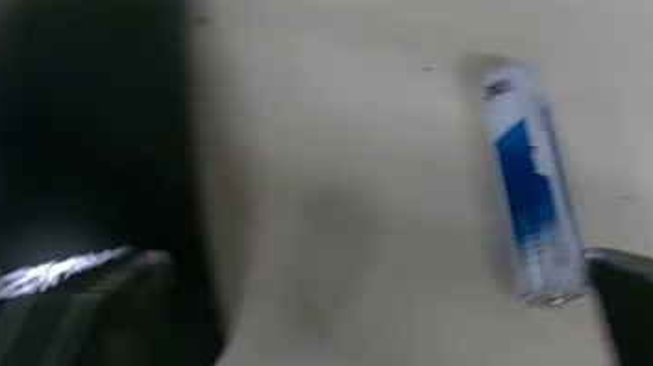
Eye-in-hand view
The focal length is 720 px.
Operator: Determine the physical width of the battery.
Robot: About 1.2 centimetres.
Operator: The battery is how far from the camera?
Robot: About 13.7 centimetres.
